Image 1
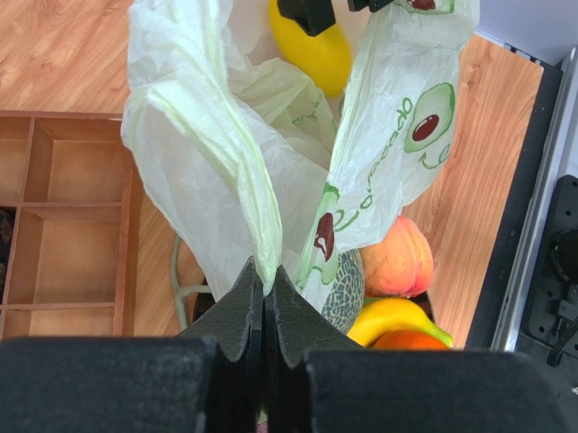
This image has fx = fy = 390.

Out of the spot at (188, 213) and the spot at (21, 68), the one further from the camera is the spot at (21, 68).
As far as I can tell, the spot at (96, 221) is 0.360 meters from the camera.
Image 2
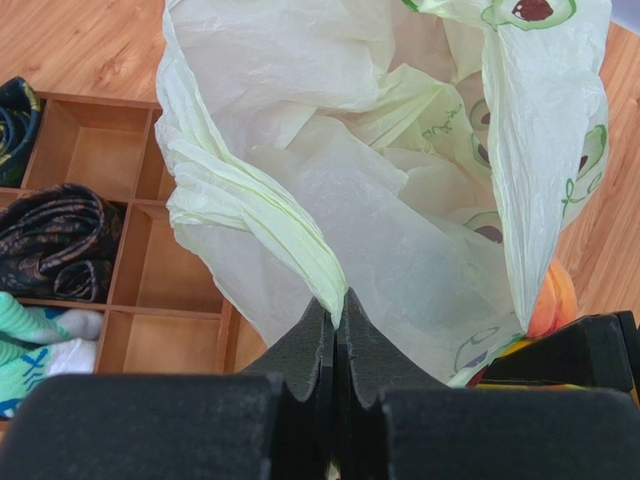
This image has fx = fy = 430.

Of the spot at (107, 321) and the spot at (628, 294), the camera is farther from the spot at (628, 294).
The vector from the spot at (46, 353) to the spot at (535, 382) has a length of 0.293 meters.
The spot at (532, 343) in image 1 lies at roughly 0.409 meters from the camera.
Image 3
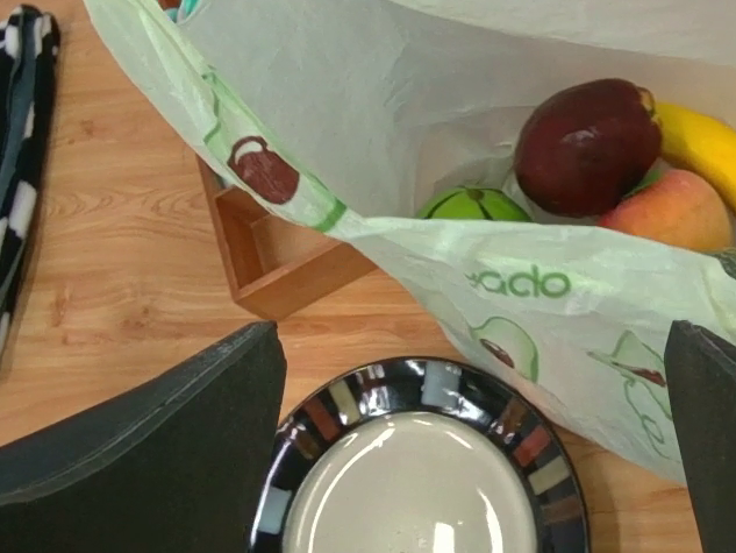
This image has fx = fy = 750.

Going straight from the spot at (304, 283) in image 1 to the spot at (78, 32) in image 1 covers 0.416 meters.
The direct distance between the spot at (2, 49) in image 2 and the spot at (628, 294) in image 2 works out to 0.641 meters.
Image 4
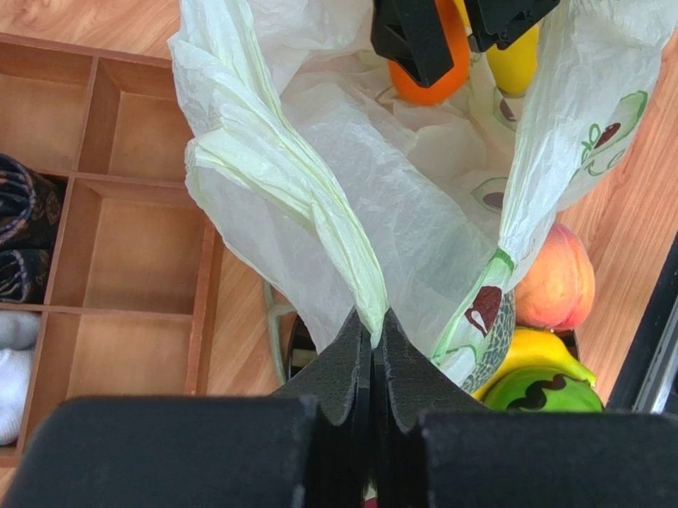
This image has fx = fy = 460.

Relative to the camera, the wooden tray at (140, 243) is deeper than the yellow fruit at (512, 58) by 0.115 meters.
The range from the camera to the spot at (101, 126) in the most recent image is 0.329 meters.
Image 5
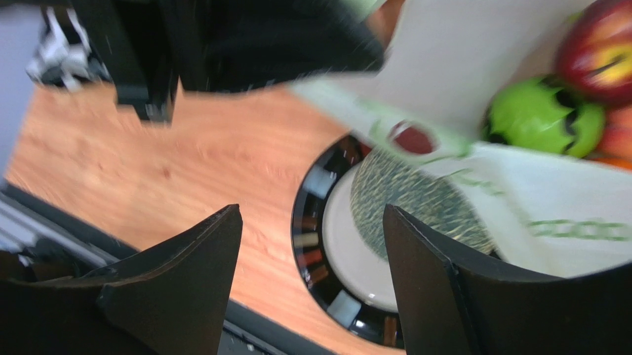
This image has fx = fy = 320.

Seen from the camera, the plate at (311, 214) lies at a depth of 0.348 meters.
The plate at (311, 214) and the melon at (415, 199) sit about 0.154 meters from each other.
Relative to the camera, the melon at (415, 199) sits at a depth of 0.213 meters.
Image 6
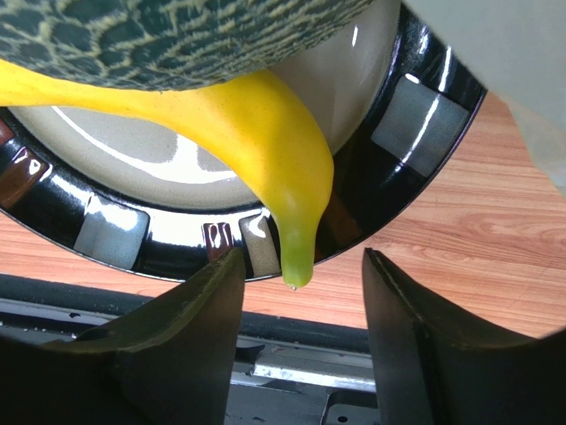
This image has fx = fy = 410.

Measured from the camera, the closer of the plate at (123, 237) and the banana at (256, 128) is the banana.
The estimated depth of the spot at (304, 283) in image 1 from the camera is 0.168 meters.
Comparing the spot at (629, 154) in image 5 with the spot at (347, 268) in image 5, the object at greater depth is the spot at (347, 268) in image 5.
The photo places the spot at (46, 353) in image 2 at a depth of 0.289 meters.
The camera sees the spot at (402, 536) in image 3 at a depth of 0.449 meters.
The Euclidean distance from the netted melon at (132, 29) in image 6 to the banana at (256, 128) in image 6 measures 0.072 meters.
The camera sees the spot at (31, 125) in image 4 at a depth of 0.345 meters.
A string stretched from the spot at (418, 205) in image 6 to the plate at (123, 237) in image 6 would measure 0.133 meters.
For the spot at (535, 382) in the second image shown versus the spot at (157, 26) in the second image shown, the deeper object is the spot at (157, 26) in the second image shown.
